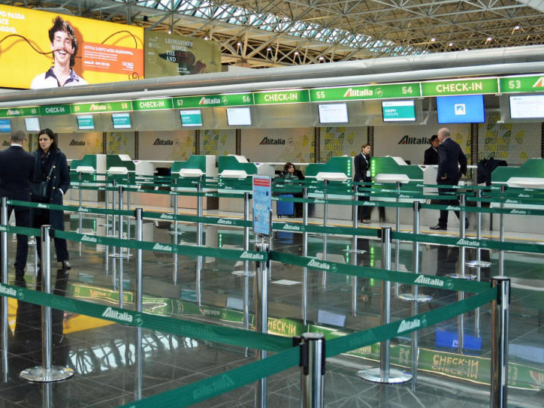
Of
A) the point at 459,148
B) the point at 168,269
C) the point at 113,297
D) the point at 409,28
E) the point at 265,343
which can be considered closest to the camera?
the point at 265,343

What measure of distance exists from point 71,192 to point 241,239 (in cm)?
1016

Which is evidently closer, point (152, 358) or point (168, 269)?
point (152, 358)

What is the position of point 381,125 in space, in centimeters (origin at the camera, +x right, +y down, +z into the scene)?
(242, -173, 1573)

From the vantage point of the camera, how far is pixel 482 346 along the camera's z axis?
5402 millimetres

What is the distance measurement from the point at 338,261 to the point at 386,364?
4.99 meters

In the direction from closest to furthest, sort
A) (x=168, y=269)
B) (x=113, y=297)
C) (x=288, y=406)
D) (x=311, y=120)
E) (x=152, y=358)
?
(x=288, y=406)
(x=152, y=358)
(x=113, y=297)
(x=168, y=269)
(x=311, y=120)

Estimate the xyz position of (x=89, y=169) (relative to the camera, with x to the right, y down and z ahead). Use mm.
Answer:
(-4954, -940, 18924)

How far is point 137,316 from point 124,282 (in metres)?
5.18

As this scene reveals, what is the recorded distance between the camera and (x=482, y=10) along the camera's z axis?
27842mm

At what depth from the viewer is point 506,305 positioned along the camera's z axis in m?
3.21

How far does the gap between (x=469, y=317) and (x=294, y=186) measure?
18.3ft

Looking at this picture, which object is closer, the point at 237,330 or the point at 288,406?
the point at 237,330

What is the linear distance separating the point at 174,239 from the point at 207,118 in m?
6.26

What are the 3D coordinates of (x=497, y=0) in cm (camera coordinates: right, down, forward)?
(910, -822, 2881)

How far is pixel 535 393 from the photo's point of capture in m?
4.35

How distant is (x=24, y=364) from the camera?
4.75 meters

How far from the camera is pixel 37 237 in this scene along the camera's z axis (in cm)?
964

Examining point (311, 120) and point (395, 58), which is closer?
point (395, 58)

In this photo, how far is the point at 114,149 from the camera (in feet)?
74.2

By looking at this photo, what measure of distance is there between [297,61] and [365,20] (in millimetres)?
11395

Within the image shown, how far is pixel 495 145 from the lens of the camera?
15258 mm

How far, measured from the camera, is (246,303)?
6.52 m
